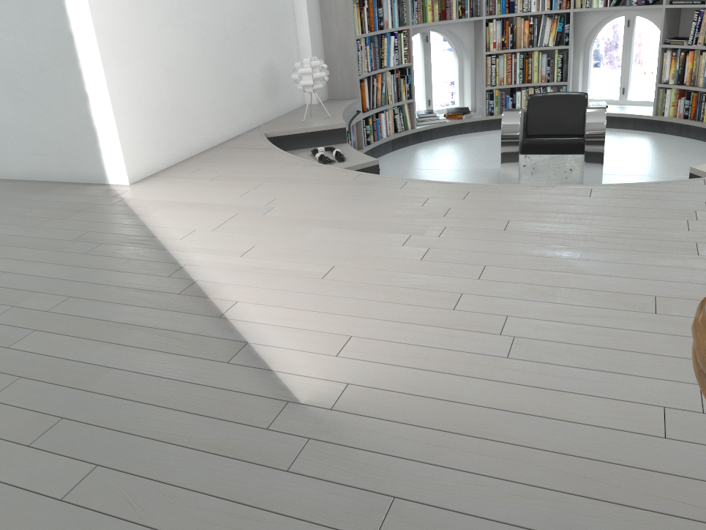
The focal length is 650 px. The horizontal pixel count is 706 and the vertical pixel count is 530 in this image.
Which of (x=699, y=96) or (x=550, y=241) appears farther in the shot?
(x=699, y=96)

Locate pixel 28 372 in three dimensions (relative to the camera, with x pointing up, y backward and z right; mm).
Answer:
(-361, -2185, -1095)

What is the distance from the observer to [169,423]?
1.86 metres

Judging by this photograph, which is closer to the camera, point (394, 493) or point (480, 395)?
point (394, 493)

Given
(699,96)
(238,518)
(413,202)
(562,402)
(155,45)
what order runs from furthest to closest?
(699,96) → (155,45) → (413,202) → (562,402) → (238,518)

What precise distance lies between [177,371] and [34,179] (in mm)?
3110

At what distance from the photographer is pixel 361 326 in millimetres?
2279

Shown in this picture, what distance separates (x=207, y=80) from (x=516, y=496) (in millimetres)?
4174

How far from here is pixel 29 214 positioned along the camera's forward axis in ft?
12.5

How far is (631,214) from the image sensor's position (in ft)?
9.88

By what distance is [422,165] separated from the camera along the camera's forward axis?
656cm

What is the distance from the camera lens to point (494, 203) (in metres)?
3.30

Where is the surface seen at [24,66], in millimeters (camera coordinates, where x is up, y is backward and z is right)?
(1288, -4155, -2130)

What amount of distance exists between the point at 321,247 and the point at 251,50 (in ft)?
10.1

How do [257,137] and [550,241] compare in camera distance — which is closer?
[550,241]

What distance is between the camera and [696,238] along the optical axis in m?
2.71

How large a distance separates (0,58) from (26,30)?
34 centimetres

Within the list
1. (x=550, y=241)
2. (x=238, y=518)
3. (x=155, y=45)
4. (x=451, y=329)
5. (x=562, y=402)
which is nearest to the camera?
(x=238, y=518)

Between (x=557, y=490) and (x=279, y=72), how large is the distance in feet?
16.6

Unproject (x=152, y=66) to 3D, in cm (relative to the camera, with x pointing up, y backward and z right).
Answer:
(133, -433, -135)

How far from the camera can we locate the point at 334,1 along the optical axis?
20.1 ft

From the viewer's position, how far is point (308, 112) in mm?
5996

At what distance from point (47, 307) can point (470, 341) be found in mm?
1704
